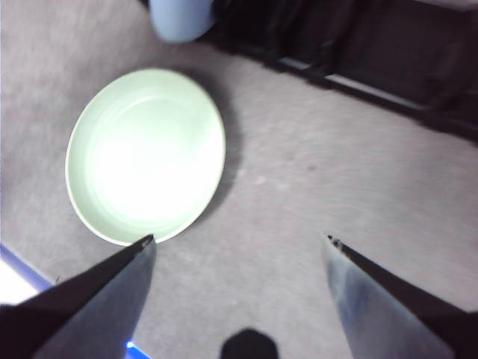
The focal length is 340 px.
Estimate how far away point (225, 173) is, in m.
0.369
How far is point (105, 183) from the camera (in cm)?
40.8
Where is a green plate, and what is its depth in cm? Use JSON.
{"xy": [146, 152], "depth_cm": 39.9}
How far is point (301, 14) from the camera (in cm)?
35.7
